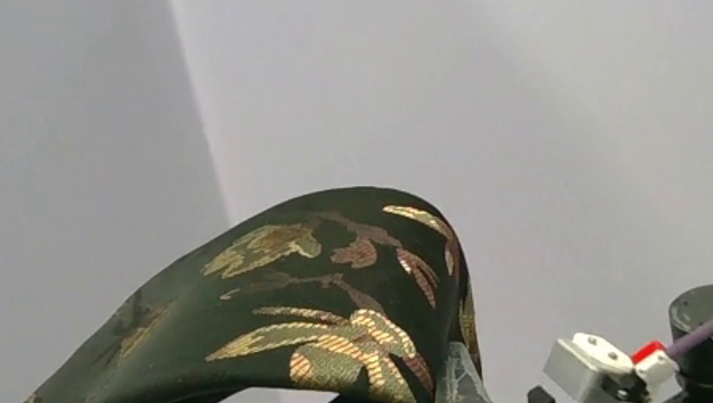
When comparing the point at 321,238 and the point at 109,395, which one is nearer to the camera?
the point at 109,395

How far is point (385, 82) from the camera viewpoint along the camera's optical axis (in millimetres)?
832

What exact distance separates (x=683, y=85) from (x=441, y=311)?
707mm

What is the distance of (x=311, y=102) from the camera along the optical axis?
0.871 m

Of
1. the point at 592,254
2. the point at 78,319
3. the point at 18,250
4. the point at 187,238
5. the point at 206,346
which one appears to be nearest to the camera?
the point at 206,346

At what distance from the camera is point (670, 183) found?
0.758 m

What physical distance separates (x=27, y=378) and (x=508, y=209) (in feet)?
1.786

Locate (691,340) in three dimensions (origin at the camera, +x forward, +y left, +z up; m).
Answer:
(0.385, -0.201, -0.082)

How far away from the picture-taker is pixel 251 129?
0.910 metres

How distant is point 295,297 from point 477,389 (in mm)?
33

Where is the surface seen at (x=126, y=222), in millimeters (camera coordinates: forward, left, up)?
(817, 254, -26)

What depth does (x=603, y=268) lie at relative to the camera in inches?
32.19

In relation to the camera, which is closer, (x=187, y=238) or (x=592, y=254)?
(x=592, y=254)

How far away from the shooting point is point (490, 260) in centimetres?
86.6

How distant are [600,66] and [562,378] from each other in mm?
460

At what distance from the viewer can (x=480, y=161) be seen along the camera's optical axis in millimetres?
825

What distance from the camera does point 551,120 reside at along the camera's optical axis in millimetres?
782
